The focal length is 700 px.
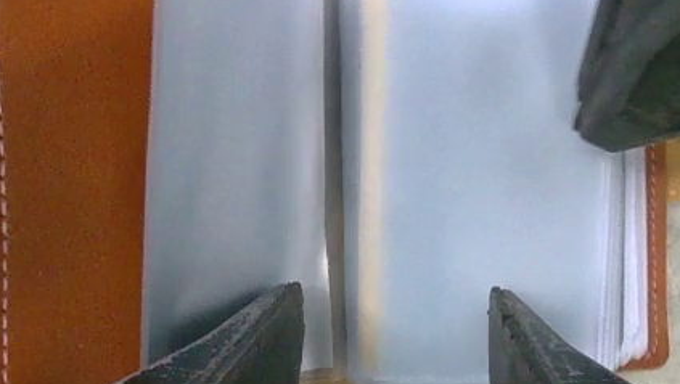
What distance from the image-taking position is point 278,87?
0.14 meters

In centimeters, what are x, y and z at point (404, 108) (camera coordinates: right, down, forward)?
(1.4, -1.8, 15.0)

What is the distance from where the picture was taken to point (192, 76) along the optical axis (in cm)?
12.4

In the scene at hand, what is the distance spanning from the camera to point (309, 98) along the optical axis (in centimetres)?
15.3

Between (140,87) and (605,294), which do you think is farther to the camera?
(605,294)

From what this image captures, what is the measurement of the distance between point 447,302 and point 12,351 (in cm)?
8.4

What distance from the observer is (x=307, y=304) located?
6.12 inches

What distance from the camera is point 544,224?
0.495ft

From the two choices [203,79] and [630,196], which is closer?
[203,79]

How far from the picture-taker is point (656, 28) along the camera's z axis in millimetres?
94

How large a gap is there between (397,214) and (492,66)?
0.04 metres

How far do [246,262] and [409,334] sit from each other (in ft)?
0.13

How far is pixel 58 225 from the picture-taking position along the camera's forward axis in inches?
4.35

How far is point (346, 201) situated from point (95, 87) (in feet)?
0.20

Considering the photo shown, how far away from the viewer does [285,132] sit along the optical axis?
14.8 centimetres

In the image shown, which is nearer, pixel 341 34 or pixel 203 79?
pixel 203 79

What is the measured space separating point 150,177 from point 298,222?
42mm

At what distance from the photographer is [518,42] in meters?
0.15

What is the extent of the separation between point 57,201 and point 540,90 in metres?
0.10

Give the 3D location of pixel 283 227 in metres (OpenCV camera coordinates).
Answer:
(-0.011, 0.008, 0.149)

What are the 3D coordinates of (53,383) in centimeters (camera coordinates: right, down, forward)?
(-4.3, 2.9, 11.0)
